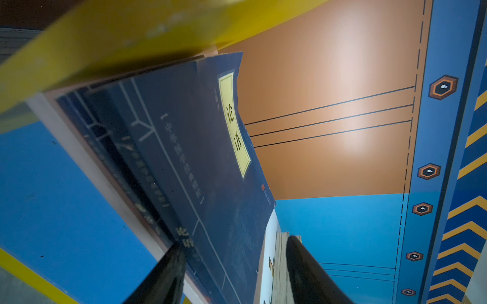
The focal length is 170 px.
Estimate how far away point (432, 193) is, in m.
0.453
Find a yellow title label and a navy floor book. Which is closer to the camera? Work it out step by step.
Yellow title label: at (225, 80), depth ≈ 15.1 cm
Navy floor book: at (217, 194), depth ≈ 12.3 cm
Depths: 12.3 < 15.1
Closer to the camera: navy floor book
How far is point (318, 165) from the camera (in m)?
0.501
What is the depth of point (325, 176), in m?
0.512
